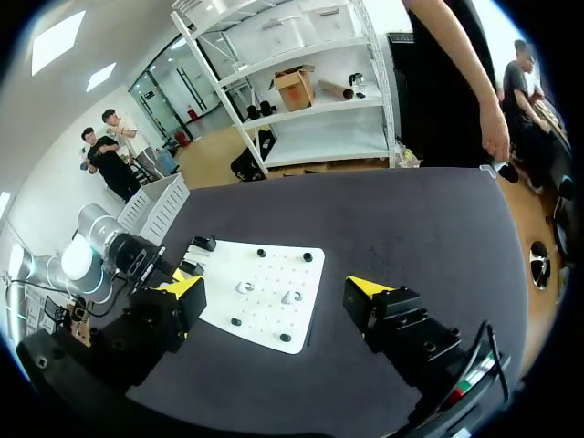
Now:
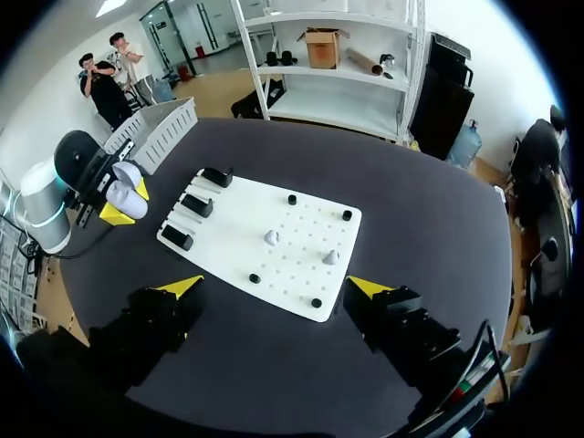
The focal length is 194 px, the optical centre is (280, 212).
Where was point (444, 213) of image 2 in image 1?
[418, 223]
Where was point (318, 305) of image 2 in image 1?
[288, 339]
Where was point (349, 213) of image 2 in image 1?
[309, 255]
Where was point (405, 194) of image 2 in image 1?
[370, 219]
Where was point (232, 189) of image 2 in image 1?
[217, 251]
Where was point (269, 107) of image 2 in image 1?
[264, 159]
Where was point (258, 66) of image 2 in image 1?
[243, 122]
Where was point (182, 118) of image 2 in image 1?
[175, 193]
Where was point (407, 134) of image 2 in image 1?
[397, 145]
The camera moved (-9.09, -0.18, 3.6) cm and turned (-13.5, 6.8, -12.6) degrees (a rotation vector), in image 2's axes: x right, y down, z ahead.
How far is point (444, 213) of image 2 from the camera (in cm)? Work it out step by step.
In image 1: (418, 223)
Lens distortion: too large to triangulate
Depth by eye ≈ 23.5 cm
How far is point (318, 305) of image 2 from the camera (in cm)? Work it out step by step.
In image 1: (288, 339)
Lens distortion: too large to triangulate
Depth by eye ≈ 20.1 cm
